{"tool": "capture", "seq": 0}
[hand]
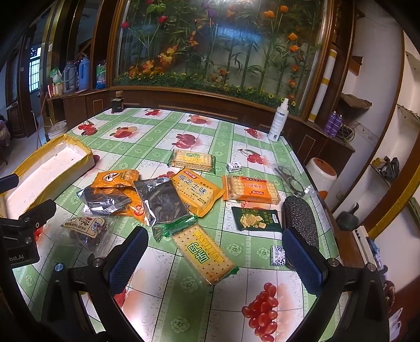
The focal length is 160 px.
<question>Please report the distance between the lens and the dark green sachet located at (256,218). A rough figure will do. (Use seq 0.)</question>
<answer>Roughly 27 centimeters</answer>
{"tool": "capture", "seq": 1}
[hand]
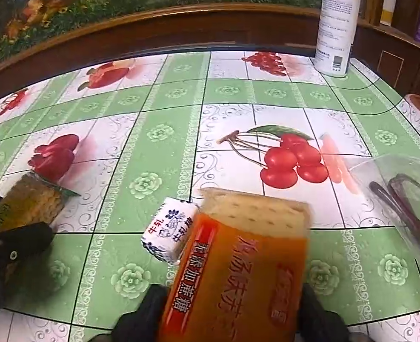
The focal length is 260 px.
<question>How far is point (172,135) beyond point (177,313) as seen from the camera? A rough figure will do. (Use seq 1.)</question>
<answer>Roughly 12 centimeters</answer>
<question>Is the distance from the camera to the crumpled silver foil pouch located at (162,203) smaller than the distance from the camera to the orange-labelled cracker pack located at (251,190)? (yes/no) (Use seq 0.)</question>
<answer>Yes</answer>
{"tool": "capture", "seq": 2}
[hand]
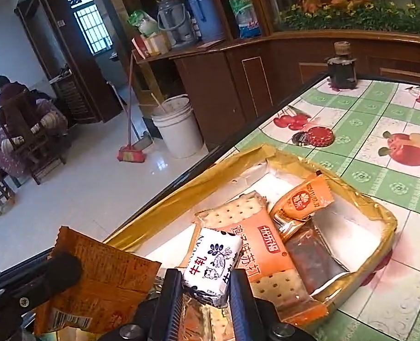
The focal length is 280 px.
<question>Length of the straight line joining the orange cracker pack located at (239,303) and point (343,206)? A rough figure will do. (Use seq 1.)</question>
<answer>Roughly 10 centimeters</answer>
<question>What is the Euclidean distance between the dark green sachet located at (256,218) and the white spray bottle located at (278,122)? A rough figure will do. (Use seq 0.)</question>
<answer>Roughly 41 centimeters</answer>
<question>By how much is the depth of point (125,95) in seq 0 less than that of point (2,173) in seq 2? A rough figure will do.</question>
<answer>175 centimeters</answer>
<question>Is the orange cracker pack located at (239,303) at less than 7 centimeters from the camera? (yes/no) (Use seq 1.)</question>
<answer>No</answer>
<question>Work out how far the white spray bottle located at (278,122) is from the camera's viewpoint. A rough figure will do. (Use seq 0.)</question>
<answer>Roughly 53 centimeters</answer>
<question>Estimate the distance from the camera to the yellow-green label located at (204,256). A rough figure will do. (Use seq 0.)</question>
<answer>Roughly 19 centimeters</answer>
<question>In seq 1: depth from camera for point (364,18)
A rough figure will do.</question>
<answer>Roughly 83 centimeters</answer>
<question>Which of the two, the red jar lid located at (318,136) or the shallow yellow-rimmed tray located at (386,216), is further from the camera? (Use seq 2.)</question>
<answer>The red jar lid</answer>
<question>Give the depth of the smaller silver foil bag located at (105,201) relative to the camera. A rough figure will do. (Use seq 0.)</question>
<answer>Roughly 21 centimeters</answer>
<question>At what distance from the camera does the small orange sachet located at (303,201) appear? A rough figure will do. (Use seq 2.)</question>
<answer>Roughly 22 centimeters</answer>
